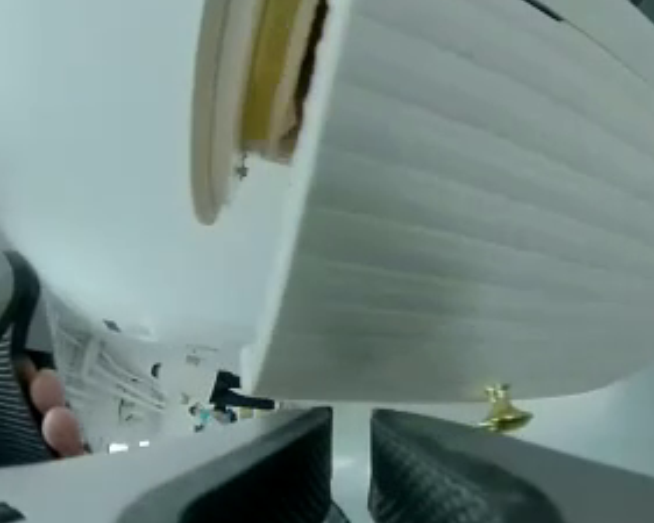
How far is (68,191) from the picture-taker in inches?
54.05

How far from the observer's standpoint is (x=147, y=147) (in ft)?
3.674

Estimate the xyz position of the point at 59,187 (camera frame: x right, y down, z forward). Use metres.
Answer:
(-1.176, -0.311, 1.344)

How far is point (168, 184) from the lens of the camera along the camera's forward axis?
4.241 ft

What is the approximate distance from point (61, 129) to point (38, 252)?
4.320 feet

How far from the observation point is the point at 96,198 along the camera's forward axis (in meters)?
1.403

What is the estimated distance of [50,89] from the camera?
2.938 feet

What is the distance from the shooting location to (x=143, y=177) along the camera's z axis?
126.2 cm

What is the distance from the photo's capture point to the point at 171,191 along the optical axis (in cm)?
132.7

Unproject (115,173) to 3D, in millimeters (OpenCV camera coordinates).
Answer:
(-825, -333, 1249)

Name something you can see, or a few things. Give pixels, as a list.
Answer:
- small brass knob (506, 407)

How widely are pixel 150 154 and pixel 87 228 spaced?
2.621ft

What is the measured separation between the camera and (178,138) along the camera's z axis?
1.077 m
